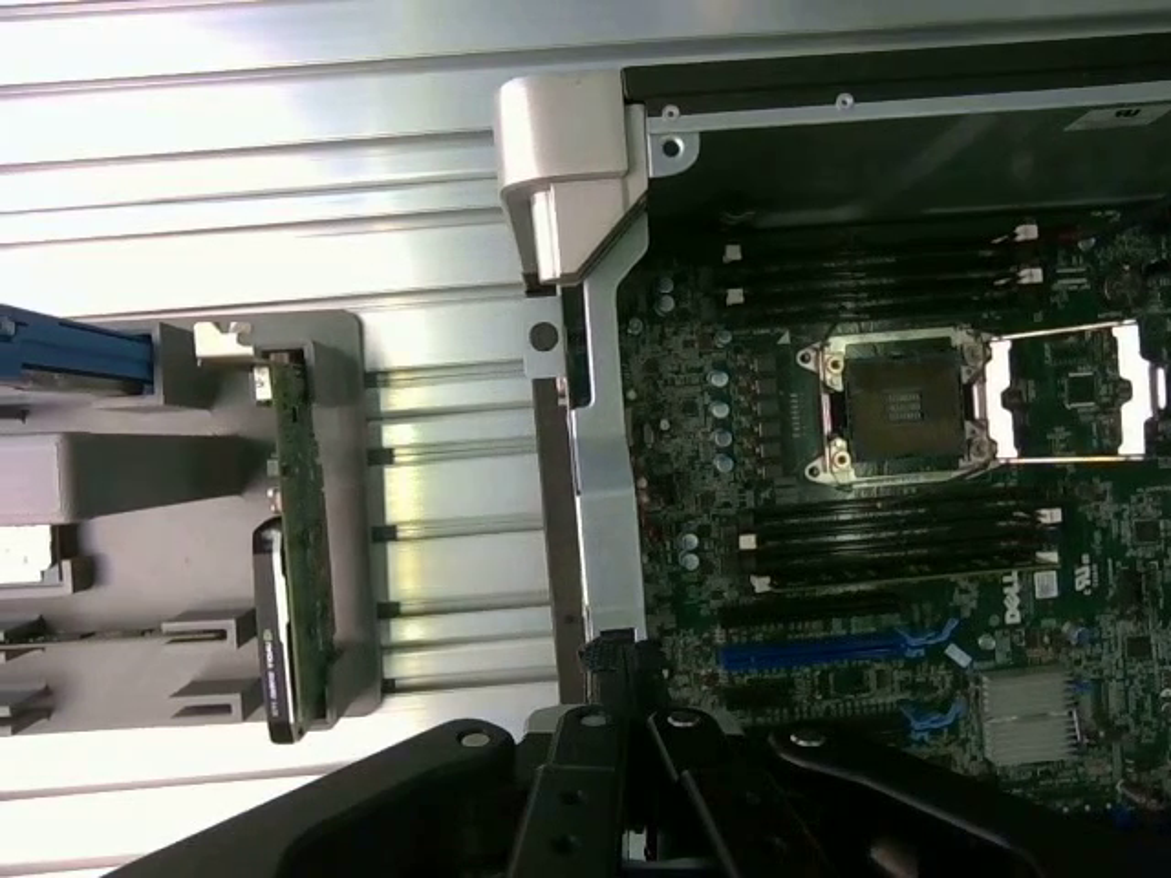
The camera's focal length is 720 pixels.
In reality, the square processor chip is 0.058 meters wide.
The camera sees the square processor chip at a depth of 0.353 meters.
